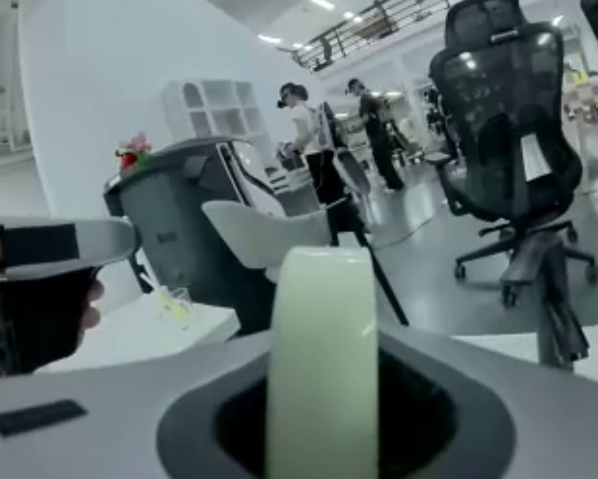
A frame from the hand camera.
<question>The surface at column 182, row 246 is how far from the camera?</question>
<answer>121.1cm.</answer>
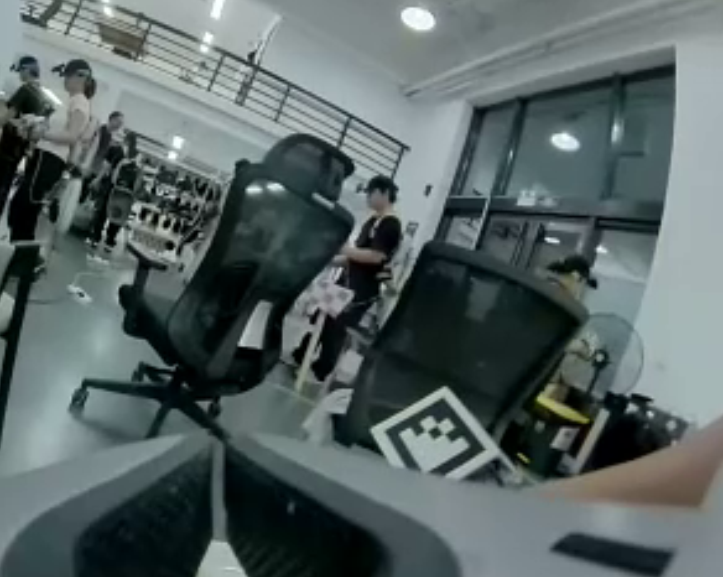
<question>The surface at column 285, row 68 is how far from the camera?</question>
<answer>559.0cm.</answer>
